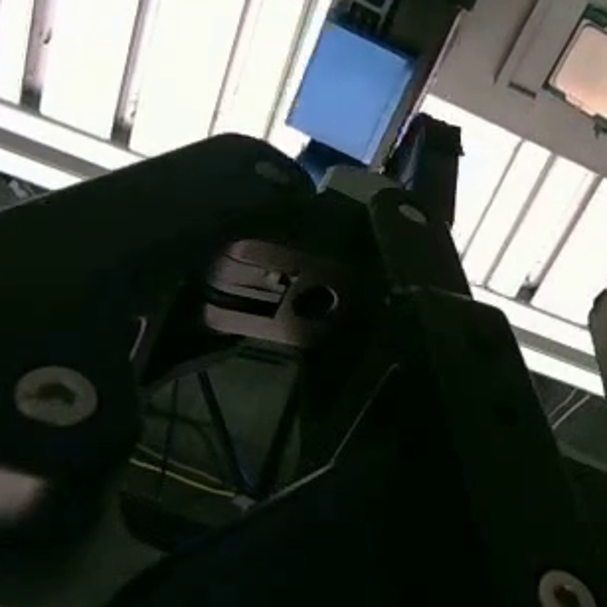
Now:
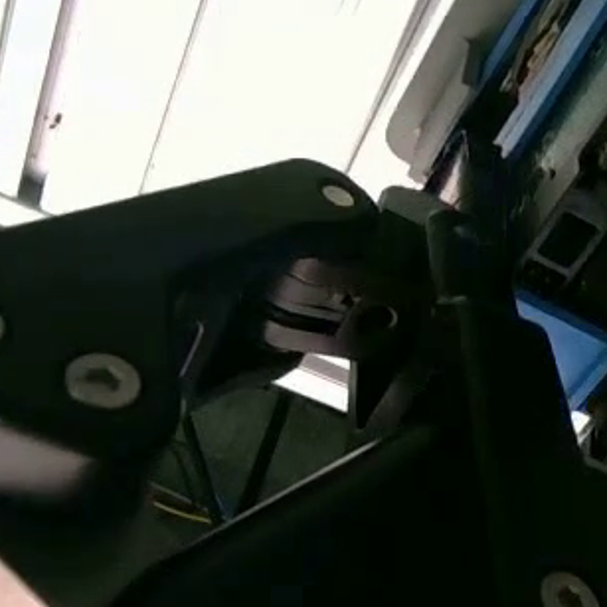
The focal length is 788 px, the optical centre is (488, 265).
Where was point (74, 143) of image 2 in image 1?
[64, 57]
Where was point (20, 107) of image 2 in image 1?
[17, 28]
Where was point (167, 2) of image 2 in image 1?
out of view
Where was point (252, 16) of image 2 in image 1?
out of view
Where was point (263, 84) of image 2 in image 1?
out of view
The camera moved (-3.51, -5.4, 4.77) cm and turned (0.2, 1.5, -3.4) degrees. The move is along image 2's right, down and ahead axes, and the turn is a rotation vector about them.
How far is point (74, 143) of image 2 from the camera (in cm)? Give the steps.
In image 1: (64, 57)
Lens distortion: small
Corrected for the turn = (64, 57) rotated by (-0.2, -1.5, 3.4) degrees = (51, 31)
Shift in y = 31 − 143 = -112 px
Pixels from centre = 31 − 265 = -234 px
Depth = (focal length × move down − pixels from centre × move ahead) ÷ shift = (788 × (-5.4) − (-234) × 4.77) ÷ (-112) = (-4255.2 − (-1116.18)) ÷ (-112) = -3139.02 ÷ (-112) = 28.0 cm
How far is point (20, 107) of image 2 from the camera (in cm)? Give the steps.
In image 1: (17, 28)
Lens distortion: too large to triangulate
Estimated depth ≈ 27.0 cm
